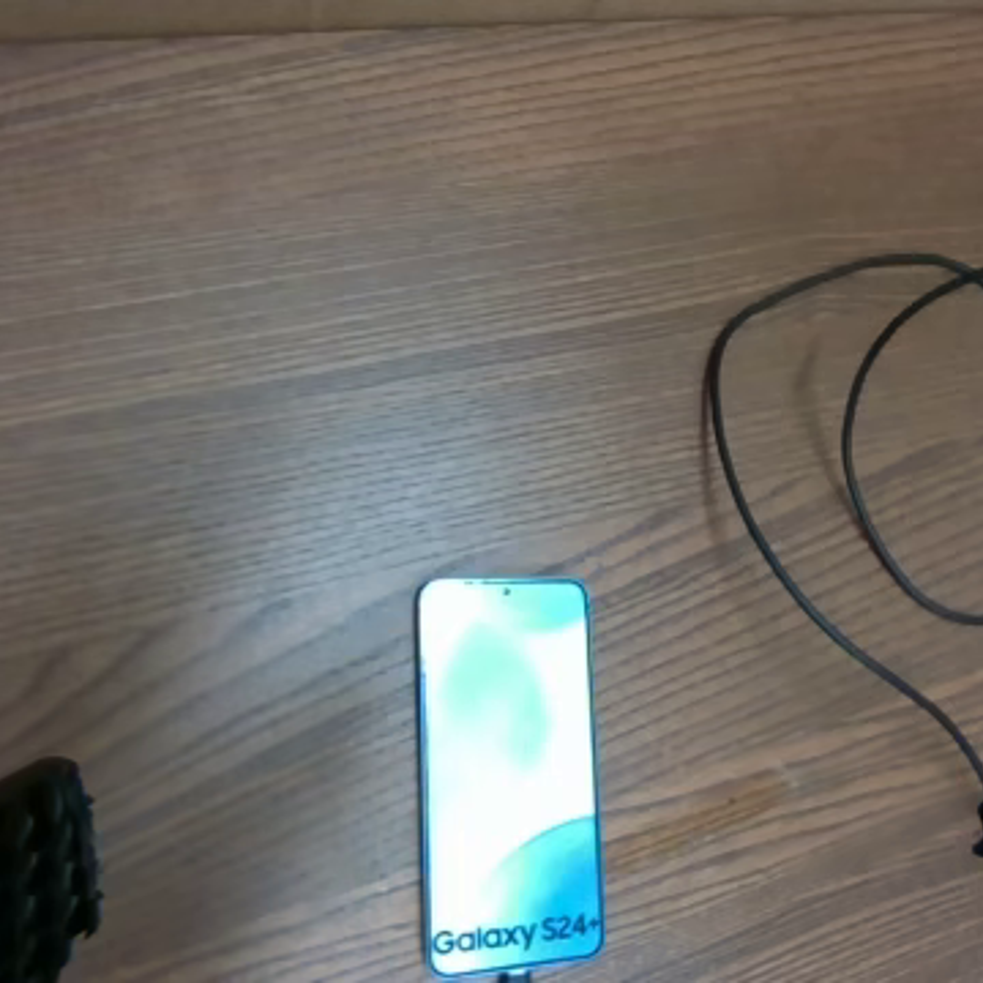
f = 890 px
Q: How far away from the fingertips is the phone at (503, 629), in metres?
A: Distance from the claw tips to the phone is estimated at 0.286m.
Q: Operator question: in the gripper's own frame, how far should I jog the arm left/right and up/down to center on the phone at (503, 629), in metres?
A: The sideways and vertical offset from the gripper's axis to the phone at (503, 629) is 0.007m left and 0.147m down.
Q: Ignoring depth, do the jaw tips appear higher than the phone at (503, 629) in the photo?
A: No.
